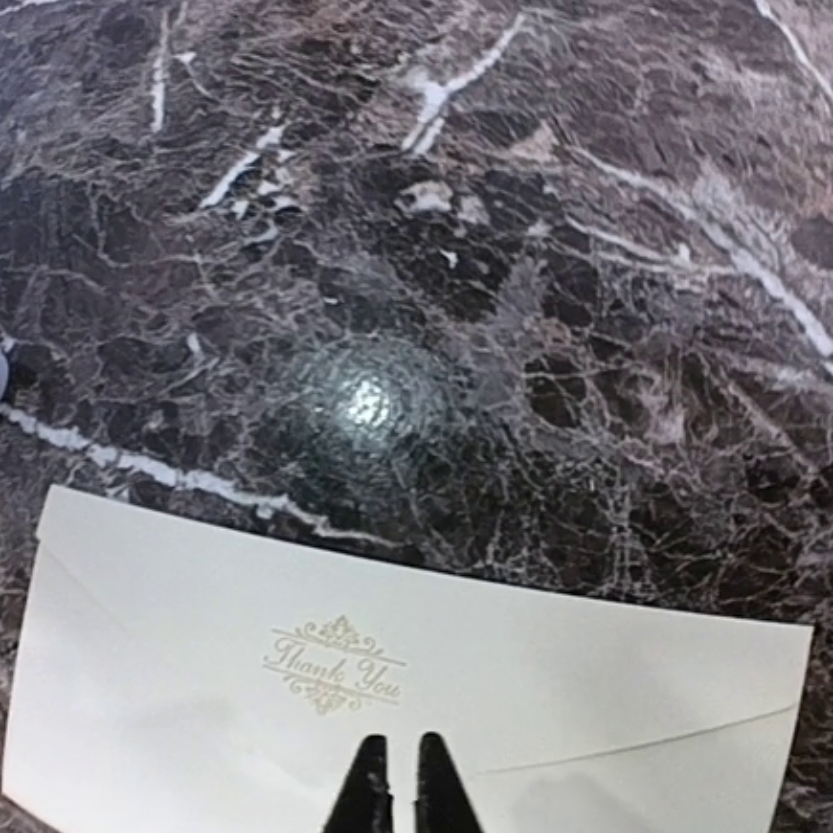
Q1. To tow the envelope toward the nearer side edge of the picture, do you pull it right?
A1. No

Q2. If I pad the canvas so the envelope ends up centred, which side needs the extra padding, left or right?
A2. Left

